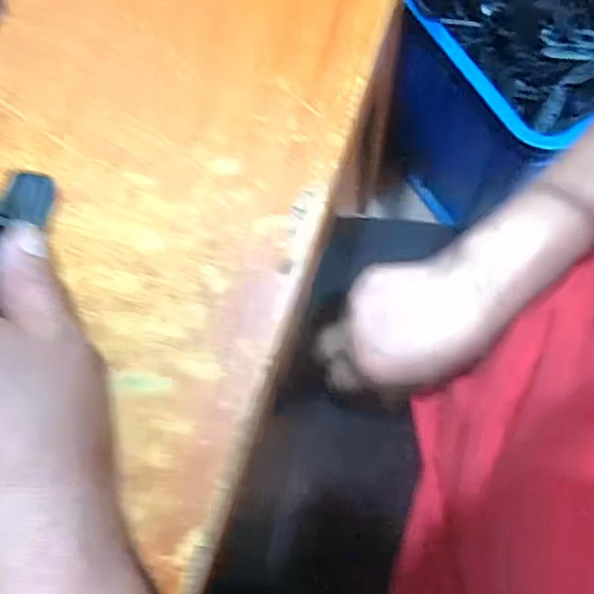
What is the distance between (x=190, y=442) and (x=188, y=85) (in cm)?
16.8

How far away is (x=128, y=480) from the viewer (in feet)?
0.74

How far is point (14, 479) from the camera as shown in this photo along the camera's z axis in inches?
7.07

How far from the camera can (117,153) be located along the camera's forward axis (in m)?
0.28

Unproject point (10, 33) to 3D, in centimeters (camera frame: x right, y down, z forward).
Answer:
(-14.0, -12.9, 30.2)

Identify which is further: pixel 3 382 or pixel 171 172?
pixel 171 172

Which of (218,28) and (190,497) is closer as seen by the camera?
(190,497)

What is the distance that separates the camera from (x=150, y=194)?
0.27m

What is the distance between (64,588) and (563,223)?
0.29 metres

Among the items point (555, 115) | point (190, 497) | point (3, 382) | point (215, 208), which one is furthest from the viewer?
point (555, 115)

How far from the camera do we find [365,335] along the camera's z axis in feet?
1.10

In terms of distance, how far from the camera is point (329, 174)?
0.26 meters

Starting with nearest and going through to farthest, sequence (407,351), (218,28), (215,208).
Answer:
(215,208) → (218,28) → (407,351)

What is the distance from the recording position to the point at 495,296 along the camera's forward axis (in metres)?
0.31

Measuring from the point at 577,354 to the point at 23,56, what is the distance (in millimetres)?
303

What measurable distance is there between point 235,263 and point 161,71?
104 mm

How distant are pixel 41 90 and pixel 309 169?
0.14 meters

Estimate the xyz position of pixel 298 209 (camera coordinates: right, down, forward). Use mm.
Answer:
(1, -39, 258)

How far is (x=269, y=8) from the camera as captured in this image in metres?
0.29

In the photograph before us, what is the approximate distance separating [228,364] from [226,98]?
127mm

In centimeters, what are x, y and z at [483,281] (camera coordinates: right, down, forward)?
(10.8, -0.8, 31.4)

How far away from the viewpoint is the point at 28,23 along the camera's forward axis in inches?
11.91

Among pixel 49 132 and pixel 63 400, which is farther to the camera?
pixel 49 132
